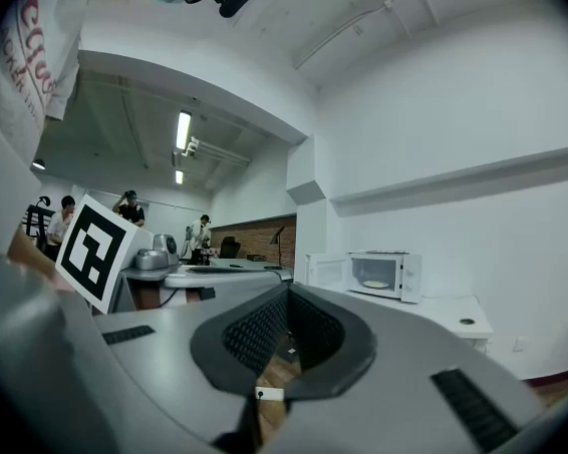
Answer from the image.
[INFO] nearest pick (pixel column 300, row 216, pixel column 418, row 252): Pixel column 418, row 252.
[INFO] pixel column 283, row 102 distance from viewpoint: 49 in.
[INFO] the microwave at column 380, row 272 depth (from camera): 36 in.
